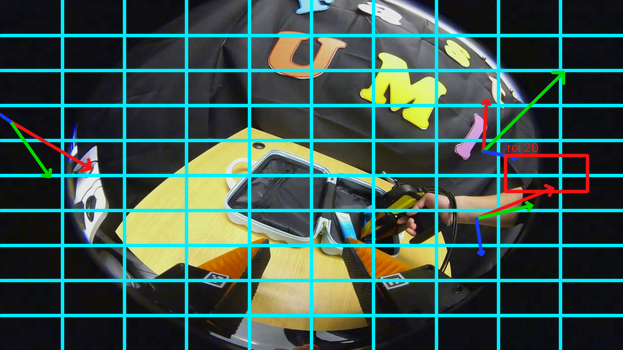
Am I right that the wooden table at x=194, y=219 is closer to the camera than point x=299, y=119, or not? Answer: yes
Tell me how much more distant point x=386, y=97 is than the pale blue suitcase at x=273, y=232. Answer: approx. 21.5 centimetres
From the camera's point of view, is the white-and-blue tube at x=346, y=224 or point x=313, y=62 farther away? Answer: point x=313, y=62
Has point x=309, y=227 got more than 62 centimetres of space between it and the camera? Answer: no
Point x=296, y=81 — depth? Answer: approx. 53.2 centimetres
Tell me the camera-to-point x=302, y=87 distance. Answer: approx. 54.6 centimetres
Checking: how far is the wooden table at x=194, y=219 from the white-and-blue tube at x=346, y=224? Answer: approx. 39.1 centimetres
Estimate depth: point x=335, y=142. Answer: approx. 68.6 centimetres
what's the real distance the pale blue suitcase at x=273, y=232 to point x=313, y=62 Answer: approx. 66.8 centimetres
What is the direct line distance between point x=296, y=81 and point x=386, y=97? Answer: approx. 37.1 centimetres
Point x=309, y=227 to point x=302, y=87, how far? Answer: approx. 58.3 centimetres
